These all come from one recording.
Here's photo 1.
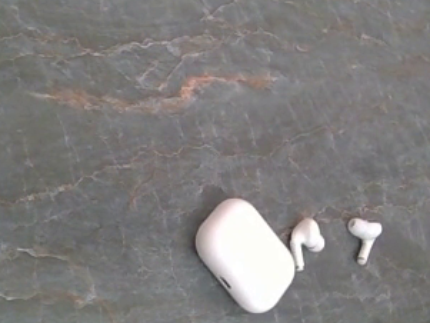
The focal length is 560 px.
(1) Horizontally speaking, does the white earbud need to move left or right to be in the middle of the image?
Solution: Left
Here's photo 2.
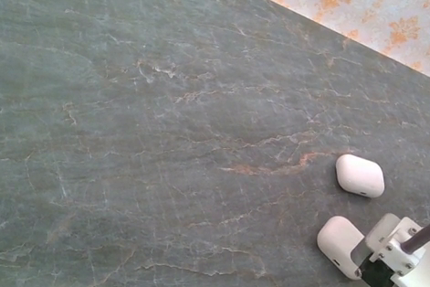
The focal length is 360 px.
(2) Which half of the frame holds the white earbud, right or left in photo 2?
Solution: Right
